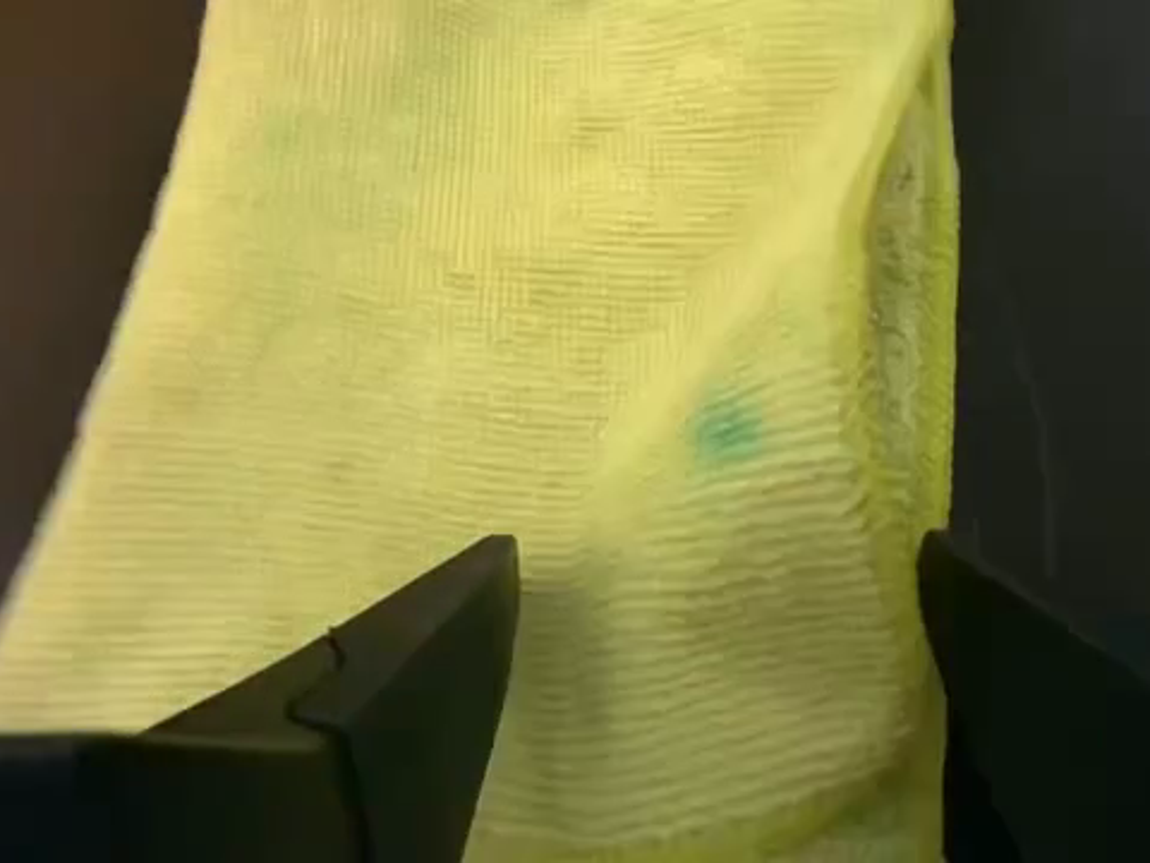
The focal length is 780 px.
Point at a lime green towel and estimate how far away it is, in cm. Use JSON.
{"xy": [542, 300], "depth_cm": 13.2}
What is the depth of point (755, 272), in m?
0.123
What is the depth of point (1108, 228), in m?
0.130
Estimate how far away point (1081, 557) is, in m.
0.113
